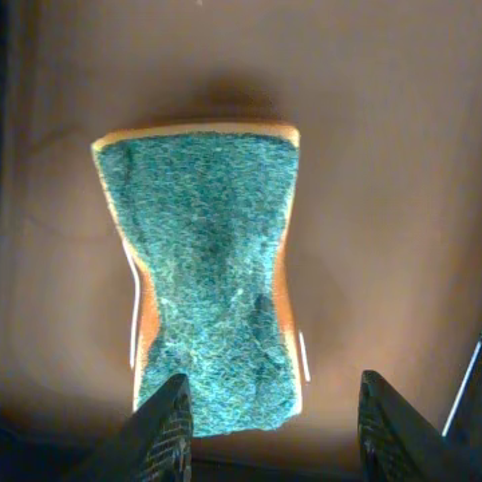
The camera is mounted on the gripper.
Question: How far are the tips of the gripper jaws from the sponge seen at (198,178)?
(A) 5.5 centimetres (B) 24.0 centimetres (C) 50.3 centimetres (D) 11.5 centimetres
Answer: A

